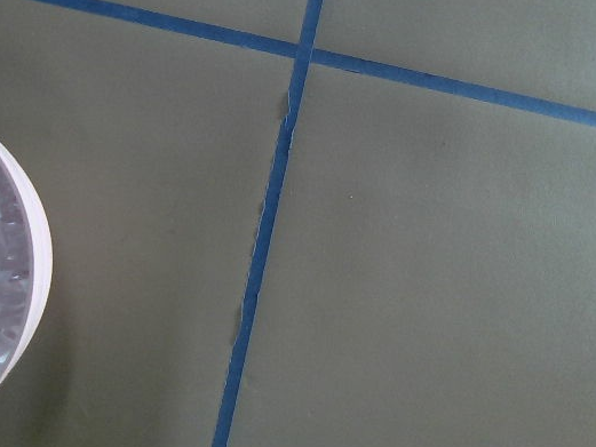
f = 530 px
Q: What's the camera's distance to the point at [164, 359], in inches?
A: It's about 14.2 inches away.
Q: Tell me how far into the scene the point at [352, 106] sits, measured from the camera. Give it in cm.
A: Close to 36.7 centimeters.
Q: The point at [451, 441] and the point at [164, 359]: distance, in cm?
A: The distance is about 20.9 centimeters.
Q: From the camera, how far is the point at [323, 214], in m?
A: Maybe 0.367 meters.
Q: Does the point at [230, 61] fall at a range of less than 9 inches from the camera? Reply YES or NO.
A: NO
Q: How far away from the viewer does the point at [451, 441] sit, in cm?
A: Around 37.4 centimeters.
